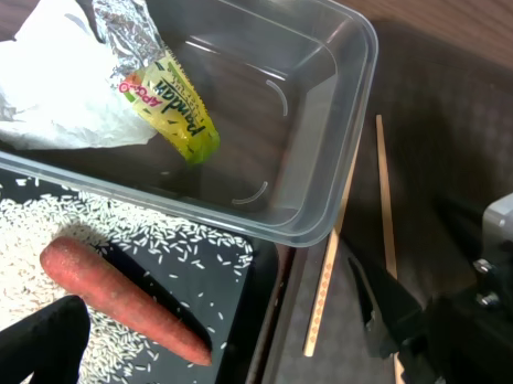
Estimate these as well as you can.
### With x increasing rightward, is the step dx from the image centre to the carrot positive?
no

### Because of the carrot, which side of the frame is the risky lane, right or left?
left

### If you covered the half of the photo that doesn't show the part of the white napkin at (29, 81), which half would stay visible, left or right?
left

